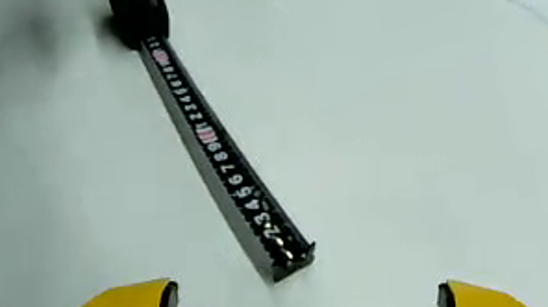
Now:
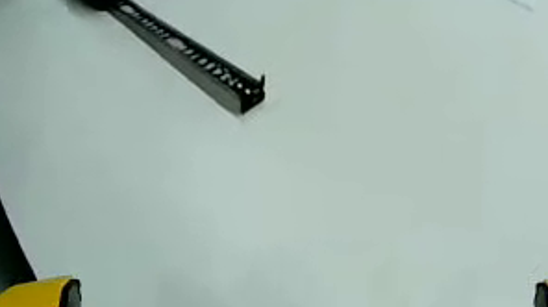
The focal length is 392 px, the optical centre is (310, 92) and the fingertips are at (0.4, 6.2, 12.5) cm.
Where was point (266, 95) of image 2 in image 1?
[314, 260]
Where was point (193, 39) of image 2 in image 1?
[230, 136]
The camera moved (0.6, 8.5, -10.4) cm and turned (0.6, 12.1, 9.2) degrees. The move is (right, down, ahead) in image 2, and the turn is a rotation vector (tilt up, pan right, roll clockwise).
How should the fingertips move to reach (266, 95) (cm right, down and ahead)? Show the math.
In image 1: (314, 260)
Lens distortion: noticeable, but triangulation still works here
Without the rotation = (314, 260) rotated by (-0.6, -12.1, -9.2) degrees = (258, 271)
Shift in y = 271 - 95 = 176 px
Pixels from centre = 271 - 92 = 179 px
Depth = (focal length × move down - pixels from centre × move ahead) / shift = (392 × 8.5 - 179 × (-10.4)) / 176 = (3332 - (-1861.6)) / 176 = 5193.6 / 176 = 29.5 cm
Right of the camera = (x - centre x) × depth / focal length = (266 - 310) × 29.5 / 392 = -3.3 cm
Down from the camera = (y - centre y) × depth / focal length = (95 - 92) × 29.5 / 392 = 0.2 cm
Offset = (right, down, depth) - fingertips = (-3.3, 0.2, 29.5) - (0.4, 6.2, 12.5) = (-3.7, -6.0, 17.0) cm
If I closed now, would that point be between the fingertips? no
